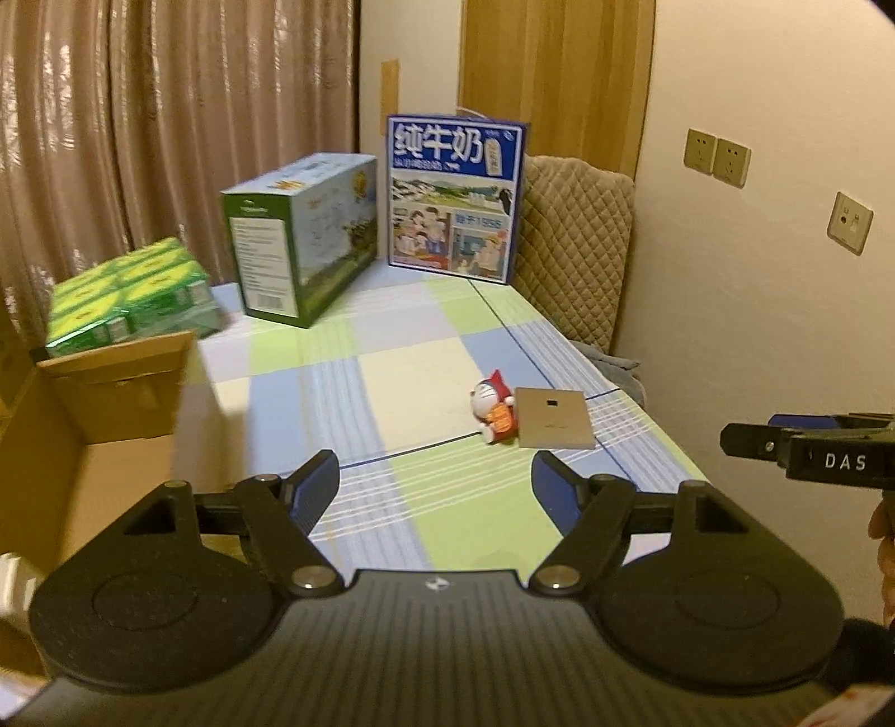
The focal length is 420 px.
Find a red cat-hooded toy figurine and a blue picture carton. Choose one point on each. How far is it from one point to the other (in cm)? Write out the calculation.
Red cat-hooded toy figurine: pixel (492, 400), depth ≈ 43.7 cm
Blue picture carton: pixel (455, 170), depth ≈ 62.8 cm
Offset in the image plane ≈ 34.6 cm
Depth offset = 62.8 − 43.7 = 19.1 cm
Distance = √(offset in the image plane² + depth offset²) = √(34.6² + 19.1²) = 39.5 cm
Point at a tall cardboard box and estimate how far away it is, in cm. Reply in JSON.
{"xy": [98, 428], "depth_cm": 36.8}
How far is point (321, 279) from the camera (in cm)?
60.6
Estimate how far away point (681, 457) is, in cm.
41.6
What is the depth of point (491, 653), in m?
0.044
